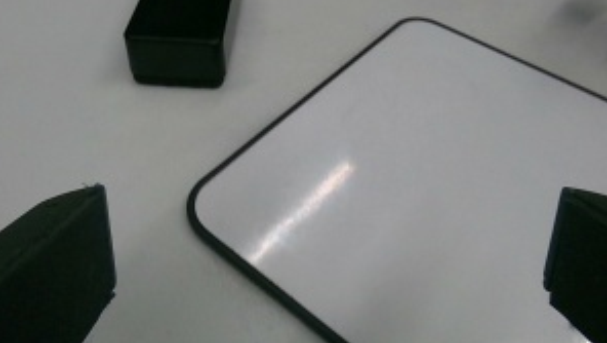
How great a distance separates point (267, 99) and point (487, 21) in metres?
0.168

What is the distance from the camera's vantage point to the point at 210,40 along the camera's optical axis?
219 millimetres

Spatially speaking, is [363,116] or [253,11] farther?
[253,11]

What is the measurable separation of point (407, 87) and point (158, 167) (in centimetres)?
13.6

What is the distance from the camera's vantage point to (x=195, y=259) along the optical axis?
0.174 metres

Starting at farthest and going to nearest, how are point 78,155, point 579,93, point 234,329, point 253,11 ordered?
1. point 253,11
2. point 579,93
3. point 78,155
4. point 234,329

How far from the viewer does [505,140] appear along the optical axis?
0.736 feet

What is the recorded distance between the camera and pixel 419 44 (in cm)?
27.0

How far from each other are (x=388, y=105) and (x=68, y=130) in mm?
160

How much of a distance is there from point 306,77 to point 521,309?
155 millimetres

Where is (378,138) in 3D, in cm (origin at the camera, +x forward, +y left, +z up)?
(21.8, -3.6, 1.6)

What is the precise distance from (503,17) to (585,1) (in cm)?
7.5

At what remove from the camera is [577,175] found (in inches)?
8.42

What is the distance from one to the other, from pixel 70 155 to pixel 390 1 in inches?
8.91

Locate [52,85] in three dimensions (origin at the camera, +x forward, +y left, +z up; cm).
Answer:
(23.1, 13.3, 4.6)

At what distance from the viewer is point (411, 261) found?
0.178 meters

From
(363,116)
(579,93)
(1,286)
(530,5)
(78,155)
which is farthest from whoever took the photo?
(530,5)

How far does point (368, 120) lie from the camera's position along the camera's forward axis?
0.225m

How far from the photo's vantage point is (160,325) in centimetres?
15.7

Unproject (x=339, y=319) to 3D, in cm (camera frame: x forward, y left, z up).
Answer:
(16.0, -1.3, -5.3)

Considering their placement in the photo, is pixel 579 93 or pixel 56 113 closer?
pixel 56 113

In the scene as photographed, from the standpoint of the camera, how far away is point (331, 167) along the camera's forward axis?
8.06 inches

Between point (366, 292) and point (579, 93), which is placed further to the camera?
point (579, 93)
